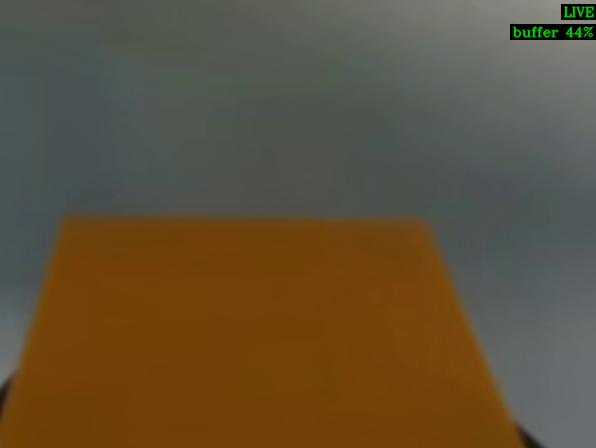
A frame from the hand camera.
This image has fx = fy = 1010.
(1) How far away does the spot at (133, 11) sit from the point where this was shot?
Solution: Its depth is about 13.9 centimetres.
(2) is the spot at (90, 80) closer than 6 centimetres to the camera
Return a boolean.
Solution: False
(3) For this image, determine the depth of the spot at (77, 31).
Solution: 14.0 centimetres or so.
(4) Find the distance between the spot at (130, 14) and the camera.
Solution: Depth: 13.9 centimetres.
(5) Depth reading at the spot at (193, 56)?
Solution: The depth is 14.2 centimetres.
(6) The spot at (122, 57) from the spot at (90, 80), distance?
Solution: Somewhere around 0.6 centimetres.
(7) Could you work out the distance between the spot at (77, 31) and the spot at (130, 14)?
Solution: It comes to 0.8 centimetres.
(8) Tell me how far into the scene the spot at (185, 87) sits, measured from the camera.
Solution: Roughly 14.4 centimetres.
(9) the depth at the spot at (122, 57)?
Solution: Depth: 14.2 centimetres.
